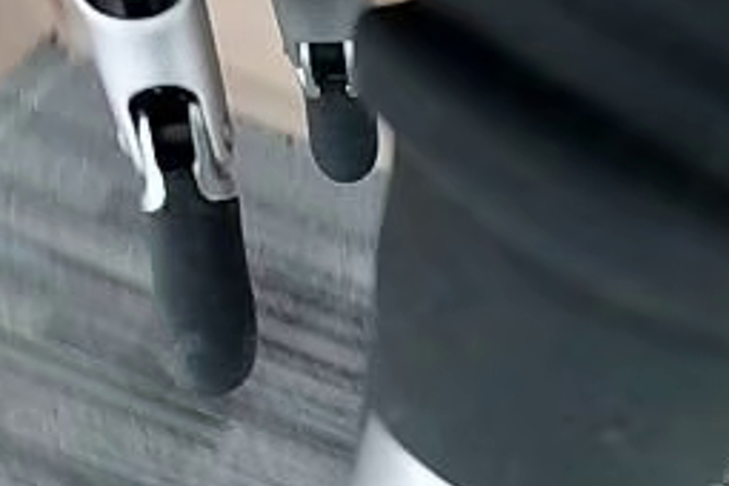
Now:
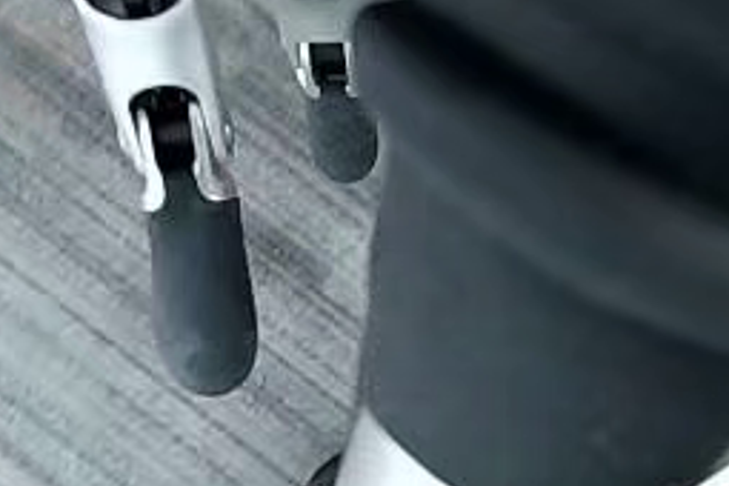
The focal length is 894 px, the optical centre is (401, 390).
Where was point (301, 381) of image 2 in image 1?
out of view
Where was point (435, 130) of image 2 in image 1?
on the gripper
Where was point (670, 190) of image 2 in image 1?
on the gripper
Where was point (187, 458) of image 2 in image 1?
out of view
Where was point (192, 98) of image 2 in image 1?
on the gripper
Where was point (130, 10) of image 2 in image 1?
on the gripper
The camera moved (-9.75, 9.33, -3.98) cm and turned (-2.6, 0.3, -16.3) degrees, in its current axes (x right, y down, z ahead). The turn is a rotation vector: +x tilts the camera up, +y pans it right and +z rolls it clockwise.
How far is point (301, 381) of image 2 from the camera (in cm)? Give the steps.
Match in image 1: out of view, so can't triangulate
Estimated depth ≈ 60.5 cm
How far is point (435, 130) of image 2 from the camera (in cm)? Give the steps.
Match in image 1: it moves with the camera, so can't triangulate
Estimated depth ≈ 6.3 cm
